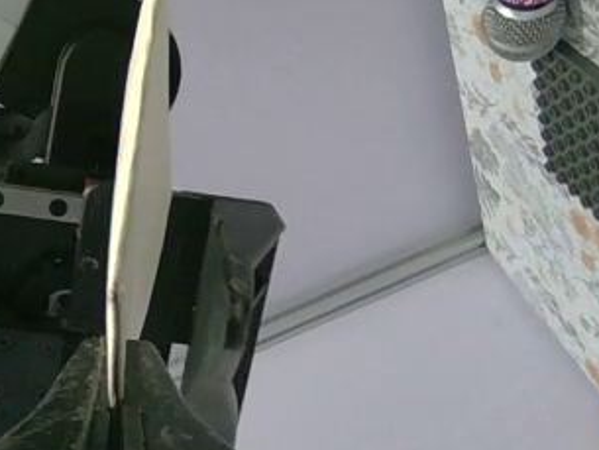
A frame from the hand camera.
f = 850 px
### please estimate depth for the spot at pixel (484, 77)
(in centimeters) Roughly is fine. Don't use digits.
seventy-nine centimetres

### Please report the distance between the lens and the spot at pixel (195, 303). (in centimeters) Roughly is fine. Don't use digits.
twenty-five centimetres

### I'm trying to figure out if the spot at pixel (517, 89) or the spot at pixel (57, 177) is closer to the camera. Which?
the spot at pixel (57, 177)

